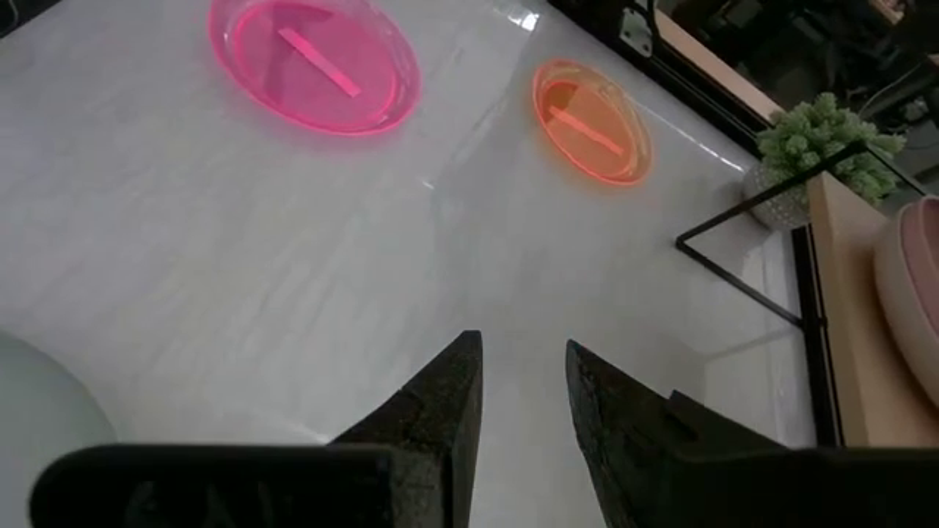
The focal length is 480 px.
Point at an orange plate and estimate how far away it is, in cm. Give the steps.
Position in the image: (592, 123)
Endpoints: (554, 61), (629, 185)
Size in the image = √((629 − 554)² + (185 − 61)²) = 145 px
Physical size ≈ 15.4 cm
Distance from the camera = focal length × physical size ÷ size in the image = 480 × 15.4 ÷ 145 = 51.0 cm
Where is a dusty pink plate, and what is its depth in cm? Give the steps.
Position in the image: (317, 53)
Endpoints: (226, 67), (417, 67)
Size in the image = 417 − 226 = 191 px
Physical size ≈ 14.9 cm
Distance from the camera = focal length × physical size ÷ size in the image = 480 × 14.9 ÷ 191 = 37.4 cm
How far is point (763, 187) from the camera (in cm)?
54.1
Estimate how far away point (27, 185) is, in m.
0.244
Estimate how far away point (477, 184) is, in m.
0.388
